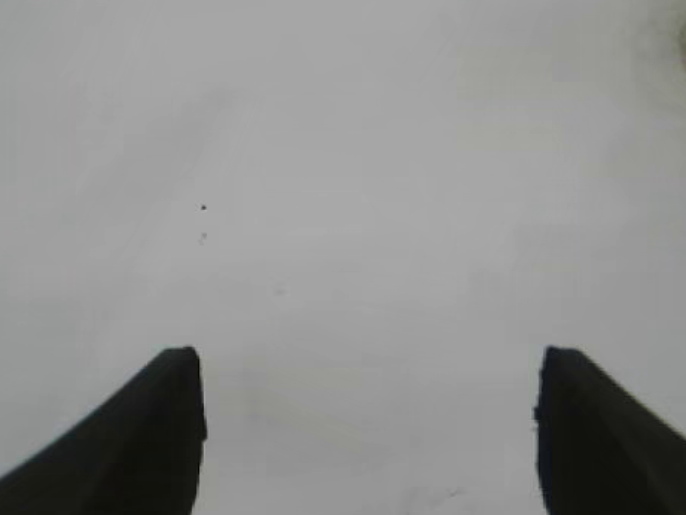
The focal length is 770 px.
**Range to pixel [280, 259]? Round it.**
approximately 0.41m

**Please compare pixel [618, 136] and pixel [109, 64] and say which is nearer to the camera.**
pixel [618, 136]

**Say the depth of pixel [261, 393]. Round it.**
approximately 0.37m

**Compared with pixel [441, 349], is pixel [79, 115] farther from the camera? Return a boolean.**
true

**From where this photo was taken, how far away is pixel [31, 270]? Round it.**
approximately 0.43m

